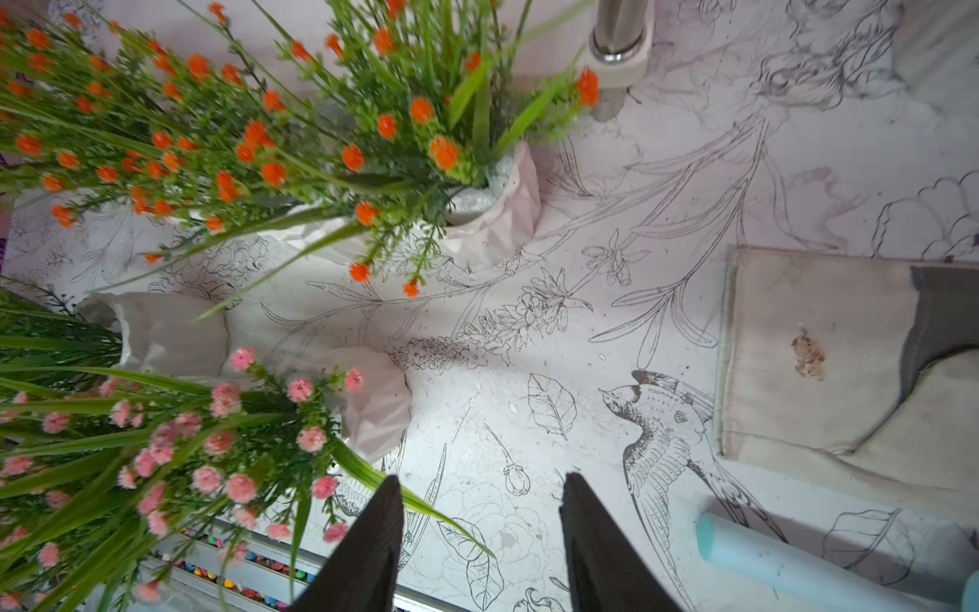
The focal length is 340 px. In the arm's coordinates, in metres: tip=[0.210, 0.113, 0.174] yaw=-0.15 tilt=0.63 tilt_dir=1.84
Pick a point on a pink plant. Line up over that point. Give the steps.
Pink plant: pixel (311, 440)
Going straight down, the gripper lands at: (547, 398)
Gap right in the image ≈ -0.082 m
Gap up in the image ≈ 0.001 m
Image right, in the arm's axes = (cos(yaw), sin(yaw)) = (cos(-0.15), sin(-0.15)) = (0.989, -0.149)
Image up, in the arm's axes = (-sin(yaw), cos(yaw)) = (0.149, 0.989)
Move = gap right × image right + gap up × image up = -0.082 × (0.989, -0.149) + 0.001 × (0.149, 0.989) = (-0.081, 0.013) m
Goal = tip + move = (0.210, 0.113) + (-0.081, 0.013) = (0.129, 0.126) m
Length of the move = √((-0.081)² + 0.013²) = 0.082 m
Lined up already (within 0.02 m)? 0.082 ≥ 0.02, so no
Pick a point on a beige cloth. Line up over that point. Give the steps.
Beige cloth: pixel (800, 411)
Going straight down, the gripper lands at: (547, 398)
Gap right in the image ≈ 0.157 m
Gap up in the image ≈ 0.001 m
Image right, in the arm's axes = (cos(yaw), sin(yaw)) = (cos(-0.15), sin(-0.15)) = (0.989, -0.149)
Image up, in the arm's axes = (-sin(yaw), cos(yaw)) = (0.149, 0.989)
Move = gap right × image right + gap up × image up = 0.157 × (0.989, -0.149) + 0.001 × (0.149, 0.989) = (0.155, -0.022) m
Goal = tip + move = (0.210, 0.113) + (0.155, -0.022) = (0.365, 0.091) m
Length of the move = √(0.155² + (-0.022)²) = 0.157 m
Lined up already (within 0.02 m)? 0.157 ≥ 0.02, so no
